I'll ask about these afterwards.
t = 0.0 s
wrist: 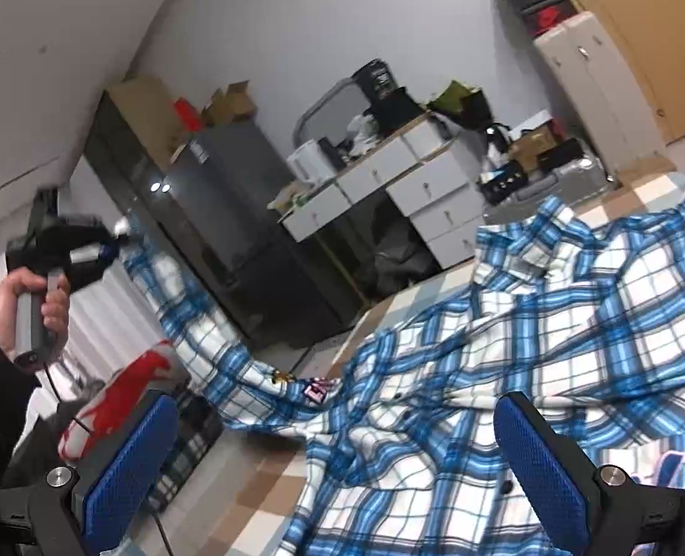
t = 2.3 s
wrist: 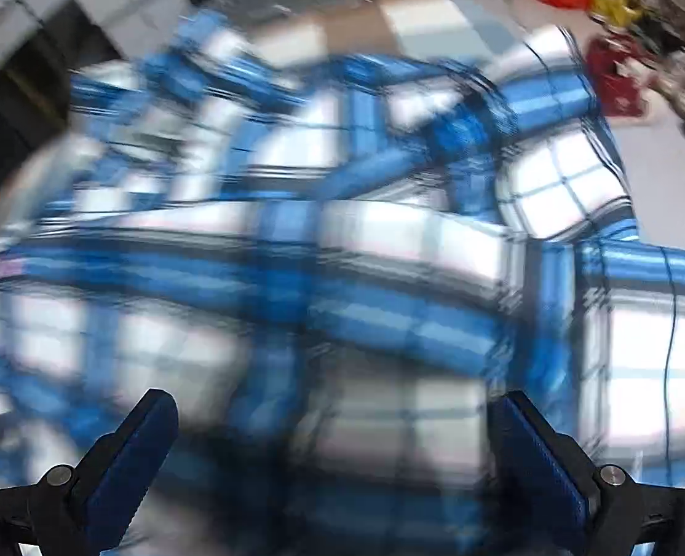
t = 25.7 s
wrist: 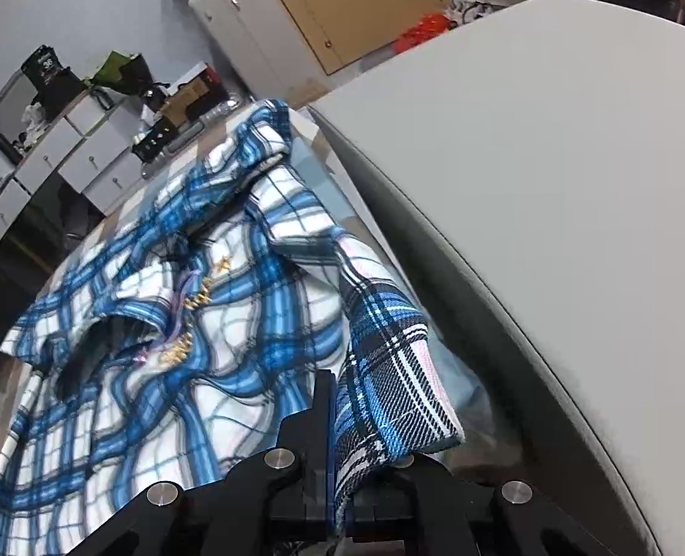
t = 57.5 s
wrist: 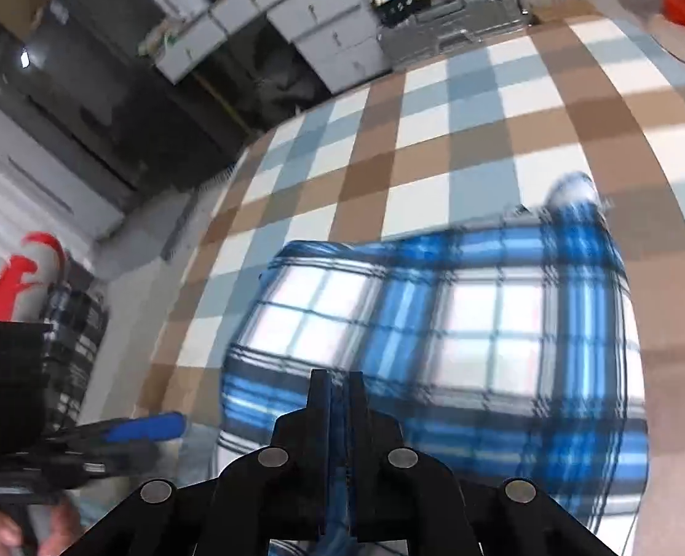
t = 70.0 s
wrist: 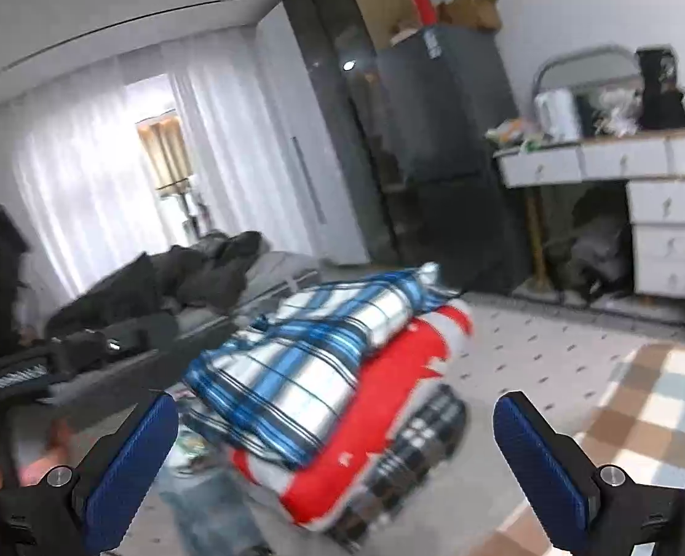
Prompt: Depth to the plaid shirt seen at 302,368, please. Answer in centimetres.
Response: 29 centimetres.

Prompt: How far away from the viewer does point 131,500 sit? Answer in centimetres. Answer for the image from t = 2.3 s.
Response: 7 centimetres.

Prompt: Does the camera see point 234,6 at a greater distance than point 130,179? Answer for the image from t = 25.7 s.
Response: No.

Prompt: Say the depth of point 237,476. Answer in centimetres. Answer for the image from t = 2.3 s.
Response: 13 centimetres.

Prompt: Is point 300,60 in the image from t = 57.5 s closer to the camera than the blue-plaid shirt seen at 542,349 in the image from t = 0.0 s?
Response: No.

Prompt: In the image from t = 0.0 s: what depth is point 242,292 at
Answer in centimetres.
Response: 239 centimetres.

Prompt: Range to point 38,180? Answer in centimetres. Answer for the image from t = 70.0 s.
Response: 204 centimetres.

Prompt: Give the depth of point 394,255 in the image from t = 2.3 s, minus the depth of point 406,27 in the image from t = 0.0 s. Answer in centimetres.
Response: -145 centimetres.

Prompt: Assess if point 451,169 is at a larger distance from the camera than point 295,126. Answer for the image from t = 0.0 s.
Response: No.

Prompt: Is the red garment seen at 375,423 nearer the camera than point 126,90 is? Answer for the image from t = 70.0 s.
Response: Yes.

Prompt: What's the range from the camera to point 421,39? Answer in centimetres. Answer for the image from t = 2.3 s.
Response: 25 centimetres.

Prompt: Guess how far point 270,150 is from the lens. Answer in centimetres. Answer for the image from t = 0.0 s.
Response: 224 centimetres.

